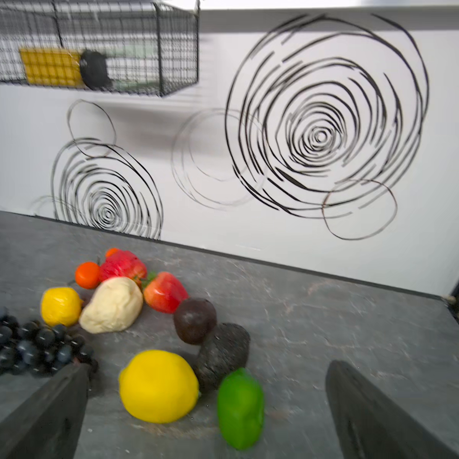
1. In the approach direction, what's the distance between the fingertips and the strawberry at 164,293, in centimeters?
about 24.9 centimeters
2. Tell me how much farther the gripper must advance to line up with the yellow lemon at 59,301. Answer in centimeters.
about 21.7 centimeters
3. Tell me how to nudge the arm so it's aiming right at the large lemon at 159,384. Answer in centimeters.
5.0 centimeters to the left, then 16.3 centimeters down
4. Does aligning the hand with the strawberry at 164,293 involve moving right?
no
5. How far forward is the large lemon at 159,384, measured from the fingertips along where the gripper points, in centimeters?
about 10.6 centimeters
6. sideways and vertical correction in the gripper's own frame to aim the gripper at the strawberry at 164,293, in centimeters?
6.7 centimeters to the left, then 17.3 centimeters down
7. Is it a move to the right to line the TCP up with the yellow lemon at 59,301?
no
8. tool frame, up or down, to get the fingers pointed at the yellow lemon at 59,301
down
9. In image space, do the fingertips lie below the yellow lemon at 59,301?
yes
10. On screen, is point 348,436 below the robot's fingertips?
yes
